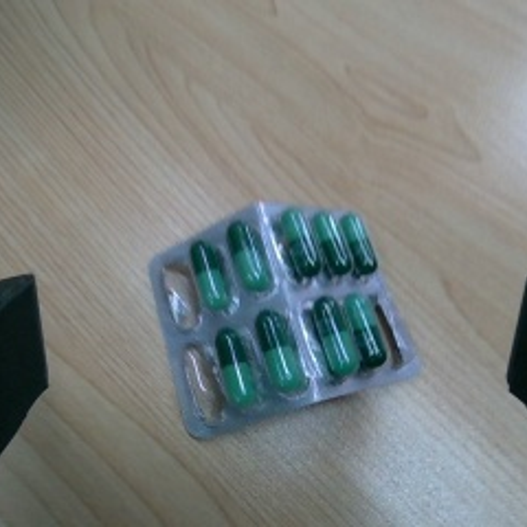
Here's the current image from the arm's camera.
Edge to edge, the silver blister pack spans 7 centimetres.
